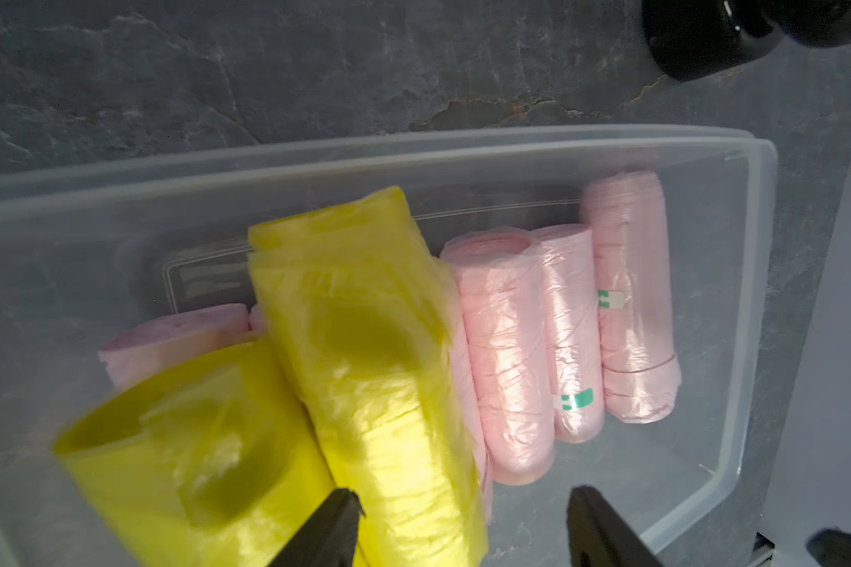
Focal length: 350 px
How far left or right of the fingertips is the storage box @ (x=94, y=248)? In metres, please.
Approximately 0.145 metres left.
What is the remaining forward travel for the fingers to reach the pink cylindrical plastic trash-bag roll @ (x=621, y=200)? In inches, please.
The pink cylindrical plastic trash-bag roll @ (x=621, y=200) is 5.6 inches ahead.
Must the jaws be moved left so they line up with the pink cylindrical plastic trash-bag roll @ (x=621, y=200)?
no
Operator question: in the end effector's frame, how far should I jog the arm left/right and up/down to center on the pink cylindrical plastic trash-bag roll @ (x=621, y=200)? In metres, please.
To line the gripper up with the pink cylindrical plastic trash-bag roll @ (x=621, y=200) in its own frame, it should move 0.094 metres right and 0.049 metres up.
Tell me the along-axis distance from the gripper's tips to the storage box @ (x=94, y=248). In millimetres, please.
Approx. 73 millimetres.
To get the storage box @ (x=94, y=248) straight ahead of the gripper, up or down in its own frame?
For pointing at the storage box @ (x=94, y=248), the required vertical shift in the tool frame is up.
